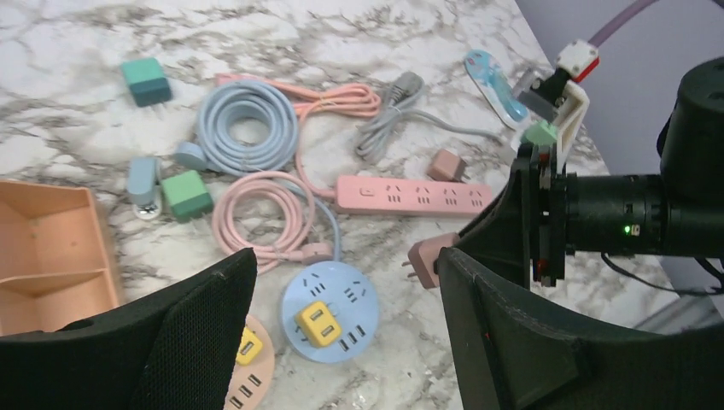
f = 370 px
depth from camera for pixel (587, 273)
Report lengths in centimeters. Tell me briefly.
About 57.7 cm.
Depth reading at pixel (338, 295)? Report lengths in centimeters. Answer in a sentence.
I'd say 40.7 cm.
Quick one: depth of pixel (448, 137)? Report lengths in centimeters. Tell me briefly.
57.5 cm from the camera.
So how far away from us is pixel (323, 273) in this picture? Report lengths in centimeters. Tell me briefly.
40.9 cm from the camera.
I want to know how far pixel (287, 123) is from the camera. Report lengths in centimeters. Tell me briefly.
43.9 cm or so.
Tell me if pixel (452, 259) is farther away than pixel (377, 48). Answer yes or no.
no
